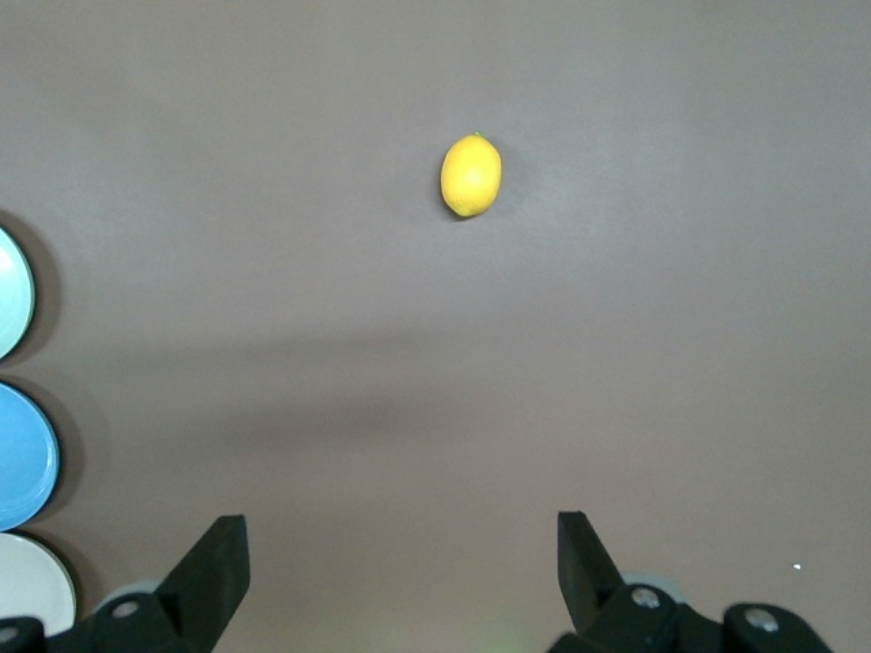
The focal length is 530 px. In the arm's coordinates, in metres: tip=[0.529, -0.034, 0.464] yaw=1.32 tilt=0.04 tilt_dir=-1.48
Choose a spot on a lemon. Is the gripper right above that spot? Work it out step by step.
Lemon: pixel (472, 162)
Going straight down, the gripper lands at: (440, 328)
Error right in the image ≈ 0.037 m
Error up in the image ≈ 0.180 m
Image right, in the arm's axes = (cos(yaw), sin(yaw)) = (cos(1.32), sin(1.32)) = (0.248, 0.969)
Image up, in the arm's axes = (-sin(yaw), cos(yaw)) = (-0.969, 0.248)
Move = error right × image right + error up × image up = 0.037 × (0.248, 0.969) + 0.180 × (-0.969, 0.248) = (-0.165, 0.080) m
Target = tip + move = (0.529, -0.034) + (-0.165, 0.080) = (0.364, 0.046) m
Length of the move = √((-0.165)² + 0.080²) = 0.183 m
Lined up (within 0.02 m)? 0.183 ≥ 0.02, so no
